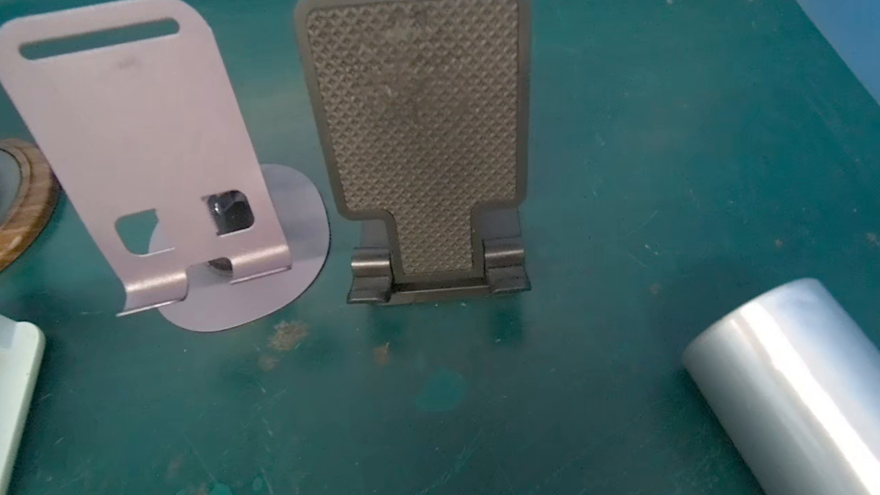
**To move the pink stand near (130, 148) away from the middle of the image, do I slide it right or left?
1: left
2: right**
1: left

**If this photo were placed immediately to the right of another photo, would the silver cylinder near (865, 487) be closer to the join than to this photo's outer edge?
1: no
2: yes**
1: no

